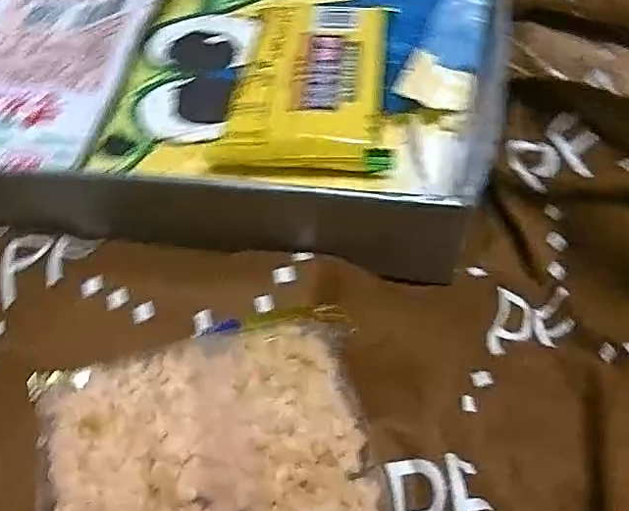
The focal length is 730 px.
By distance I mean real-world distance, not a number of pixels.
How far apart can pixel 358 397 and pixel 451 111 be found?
11.9 cm

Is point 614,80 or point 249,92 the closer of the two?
point 614,80

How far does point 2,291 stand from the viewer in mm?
208

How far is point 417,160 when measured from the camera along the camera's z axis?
233mm

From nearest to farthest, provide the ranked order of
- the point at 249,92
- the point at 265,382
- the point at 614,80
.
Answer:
the point at 265,382 → the point at 614,80 → the point at 249,92

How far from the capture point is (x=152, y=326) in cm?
19.3

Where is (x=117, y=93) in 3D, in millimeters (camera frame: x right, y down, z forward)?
(-74, -65, 274)

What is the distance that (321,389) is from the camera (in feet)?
0.496

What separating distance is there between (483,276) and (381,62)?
0.095 metres

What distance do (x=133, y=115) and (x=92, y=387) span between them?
0.141m

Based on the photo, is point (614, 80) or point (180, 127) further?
point (180, 127)

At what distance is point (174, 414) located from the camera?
14.6 centimetres

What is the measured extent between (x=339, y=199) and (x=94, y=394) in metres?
0.082

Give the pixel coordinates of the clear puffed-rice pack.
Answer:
[209, 508]

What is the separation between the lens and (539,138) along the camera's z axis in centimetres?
22.9

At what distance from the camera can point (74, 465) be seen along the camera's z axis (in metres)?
0.140

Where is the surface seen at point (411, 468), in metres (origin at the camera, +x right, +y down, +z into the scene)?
(0.022, 0.045, 0.154)

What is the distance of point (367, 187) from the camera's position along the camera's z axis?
0.227 metres
